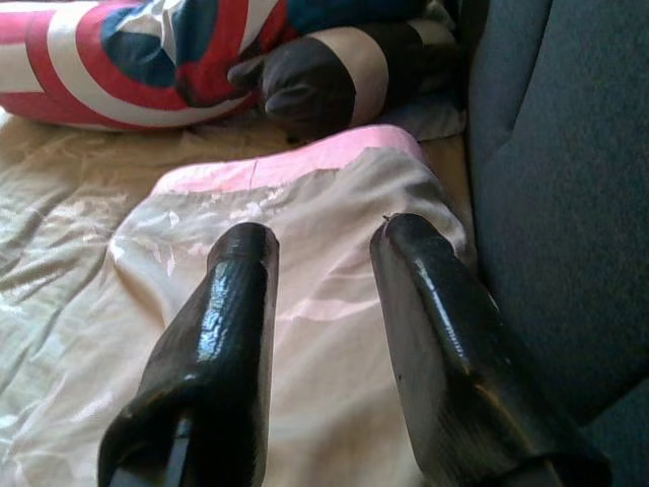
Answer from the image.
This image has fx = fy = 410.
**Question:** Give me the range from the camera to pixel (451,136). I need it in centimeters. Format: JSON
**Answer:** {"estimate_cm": 64.1}

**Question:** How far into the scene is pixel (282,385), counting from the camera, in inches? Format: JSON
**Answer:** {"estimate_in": 8.7}

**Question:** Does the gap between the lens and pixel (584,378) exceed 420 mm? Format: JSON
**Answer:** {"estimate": false}

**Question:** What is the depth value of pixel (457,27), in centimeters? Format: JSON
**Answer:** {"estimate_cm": 64.5}

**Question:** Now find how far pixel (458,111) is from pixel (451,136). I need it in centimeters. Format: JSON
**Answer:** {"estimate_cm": 4.4}

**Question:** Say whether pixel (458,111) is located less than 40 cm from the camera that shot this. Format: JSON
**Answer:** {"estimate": false}

